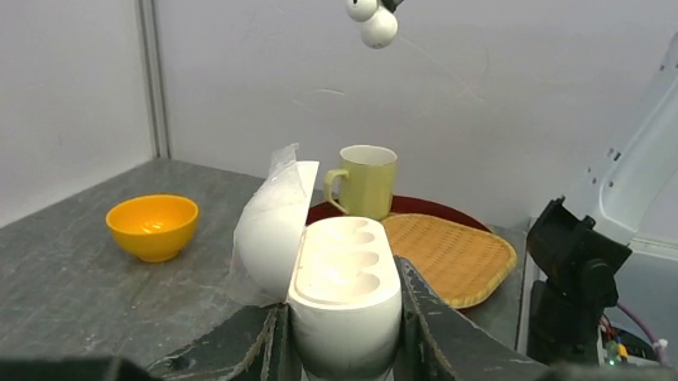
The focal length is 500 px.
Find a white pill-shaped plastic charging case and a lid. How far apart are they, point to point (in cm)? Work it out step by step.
White pill-shaped plastic charging case: pixel (332, 266), depth: about 11.3 cm
Lid: pixel (270, 226), depth: about 10.8 cm
Difference across the image: about 1.6 cm
Depth difference = 11.3 - 10.8 = 0.5 cm
Distance = sqrt(difference across the image^2 + depth difference^2) = sqrt(1.6^2 + 0.5^2) = 1.7 cm
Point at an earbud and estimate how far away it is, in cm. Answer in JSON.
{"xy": [361, 1], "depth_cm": 19.5}
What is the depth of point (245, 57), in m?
0.878
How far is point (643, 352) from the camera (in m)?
0.530
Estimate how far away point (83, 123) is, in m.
0.832
